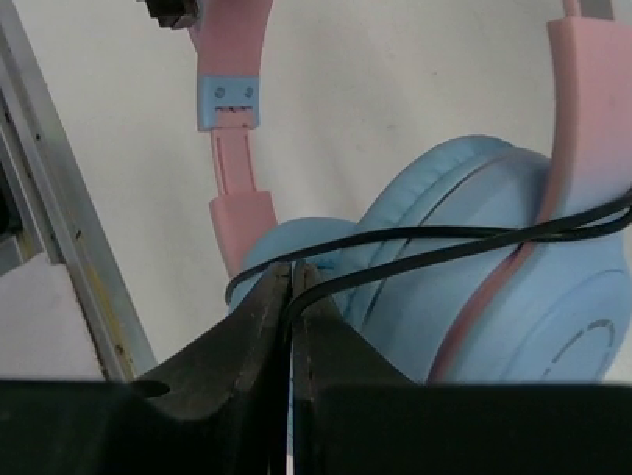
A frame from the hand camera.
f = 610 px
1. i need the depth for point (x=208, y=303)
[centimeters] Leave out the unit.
39.4
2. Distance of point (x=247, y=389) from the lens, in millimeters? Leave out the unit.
75
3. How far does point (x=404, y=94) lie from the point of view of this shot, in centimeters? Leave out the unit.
39.1
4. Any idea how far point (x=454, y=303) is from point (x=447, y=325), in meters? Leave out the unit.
0.005
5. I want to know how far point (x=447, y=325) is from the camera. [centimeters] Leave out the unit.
13.6
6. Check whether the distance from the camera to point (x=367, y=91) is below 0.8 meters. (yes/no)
Yes.
